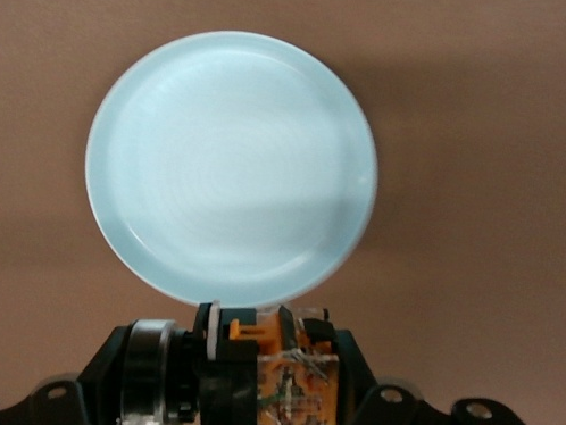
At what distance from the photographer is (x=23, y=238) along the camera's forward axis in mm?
305

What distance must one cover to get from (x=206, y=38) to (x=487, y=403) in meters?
0.23

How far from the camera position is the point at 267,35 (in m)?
0.27

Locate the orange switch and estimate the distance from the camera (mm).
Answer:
(279, 389), 128 mm

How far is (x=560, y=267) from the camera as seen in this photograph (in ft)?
1.14

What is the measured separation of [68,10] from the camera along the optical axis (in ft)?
0.84

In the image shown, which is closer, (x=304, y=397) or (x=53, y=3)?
(x=304, y=397)

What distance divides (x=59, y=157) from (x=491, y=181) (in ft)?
0.98

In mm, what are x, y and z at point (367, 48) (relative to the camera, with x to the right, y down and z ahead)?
(54, -105, 279)

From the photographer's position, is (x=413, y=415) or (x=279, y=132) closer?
(x=413, y=415)

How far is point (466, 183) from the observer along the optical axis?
317mm

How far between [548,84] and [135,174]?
0.923 feet

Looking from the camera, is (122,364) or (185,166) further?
(185,166)

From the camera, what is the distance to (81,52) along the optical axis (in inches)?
10.45

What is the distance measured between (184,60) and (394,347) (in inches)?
10.60

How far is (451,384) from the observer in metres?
0.38

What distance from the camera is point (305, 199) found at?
305mm

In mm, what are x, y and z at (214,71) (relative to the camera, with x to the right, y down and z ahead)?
(-43, -89, 272)
